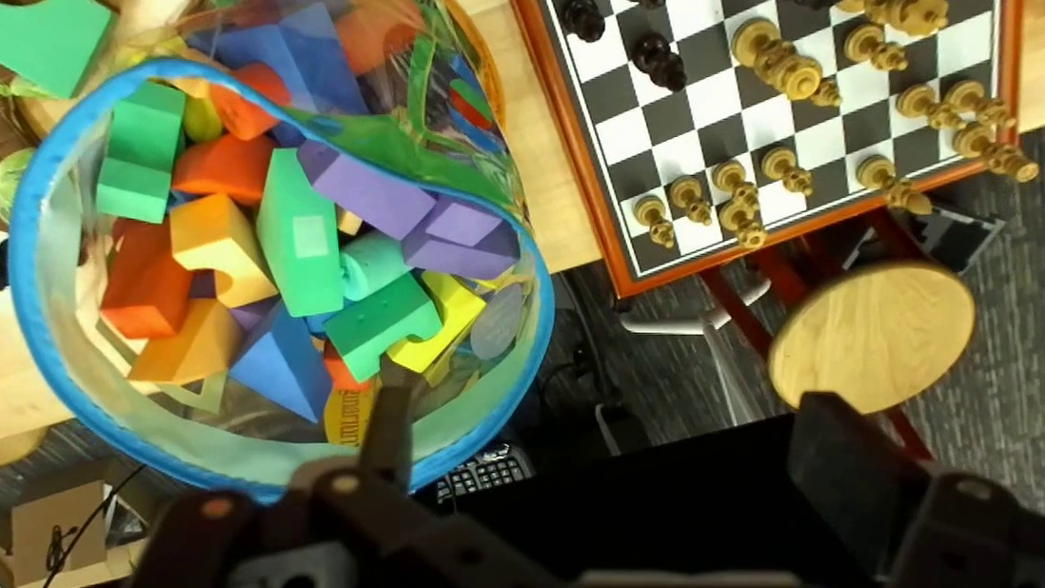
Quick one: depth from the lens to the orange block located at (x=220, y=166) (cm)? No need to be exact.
~42 centimeters

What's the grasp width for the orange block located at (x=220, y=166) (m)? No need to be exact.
~0.04 meters

